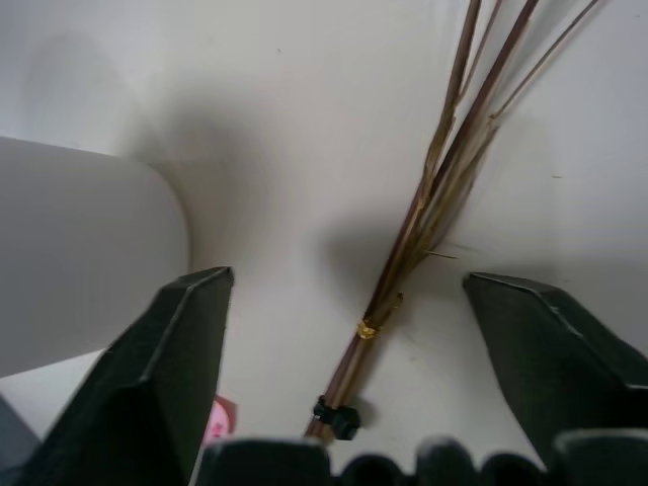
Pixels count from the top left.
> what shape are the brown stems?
they're long and thin, bunched together at the bottom and fanning out towards the top.
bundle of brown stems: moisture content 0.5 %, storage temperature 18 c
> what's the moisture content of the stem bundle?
0.5 %
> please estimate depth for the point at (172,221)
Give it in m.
0.135m
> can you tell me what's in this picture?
a bundle of thin brown stems held together near one end lies between dark gripper fingers, with a smooth white object off to the left and a bit of something pink near the bottom.
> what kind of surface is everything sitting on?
a plain white surface
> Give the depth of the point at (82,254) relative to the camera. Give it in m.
0.108m
